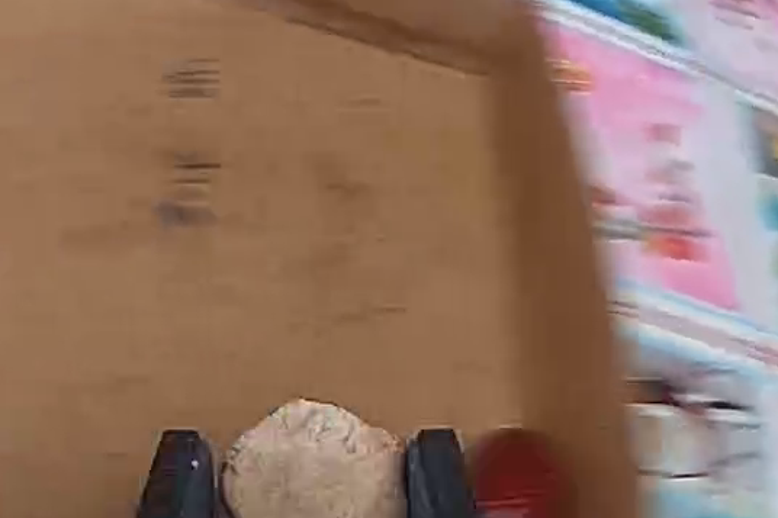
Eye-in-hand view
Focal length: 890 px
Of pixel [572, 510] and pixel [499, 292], pixel [572, 510] is higher.
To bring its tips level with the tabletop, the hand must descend 5 cm.
